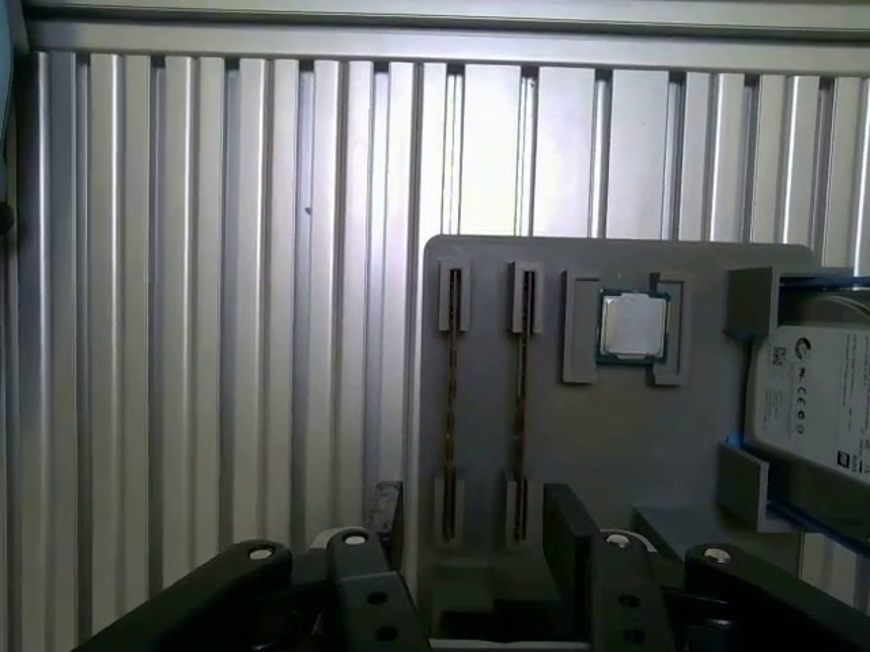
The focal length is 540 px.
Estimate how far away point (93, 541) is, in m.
0.298
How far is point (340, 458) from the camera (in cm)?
29.4
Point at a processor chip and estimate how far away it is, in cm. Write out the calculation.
Position in the image: (632, 329)
Opposite edges: (631, 362), (634, 292)
Apparent size = sqrt((634 - 631)**2 + (362 - 292)**2) = 70 px
Real size ~ 3.6 cm
Distance from the camera = focal length * real size / apparent size = 540 * 3.6 / 70 = 27.8 cm
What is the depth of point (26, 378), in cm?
29.3
